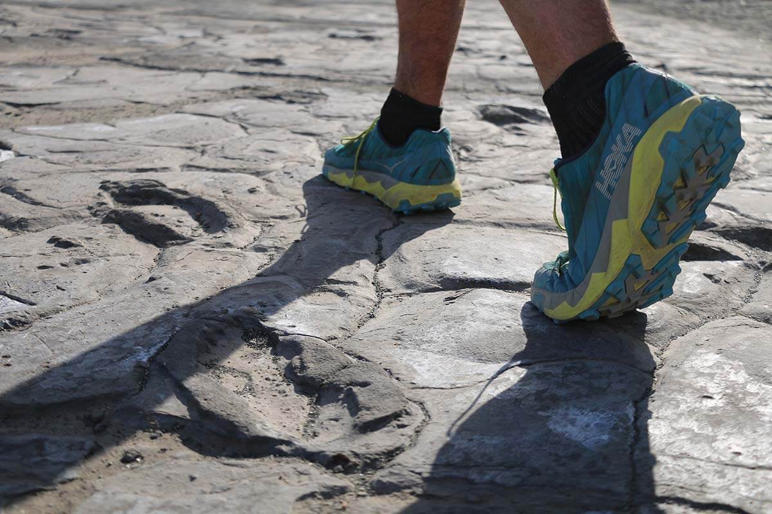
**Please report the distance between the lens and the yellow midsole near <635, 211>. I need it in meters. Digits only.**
1.26

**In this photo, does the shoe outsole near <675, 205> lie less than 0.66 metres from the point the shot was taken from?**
nope

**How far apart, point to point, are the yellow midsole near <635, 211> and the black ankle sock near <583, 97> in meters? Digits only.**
0.14

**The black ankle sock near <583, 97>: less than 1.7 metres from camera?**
yep

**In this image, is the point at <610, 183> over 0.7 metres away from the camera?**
yep

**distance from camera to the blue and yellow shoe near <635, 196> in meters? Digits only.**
1.26

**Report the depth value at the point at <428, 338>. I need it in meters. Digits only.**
1.36

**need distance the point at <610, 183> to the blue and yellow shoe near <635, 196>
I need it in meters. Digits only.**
0.05

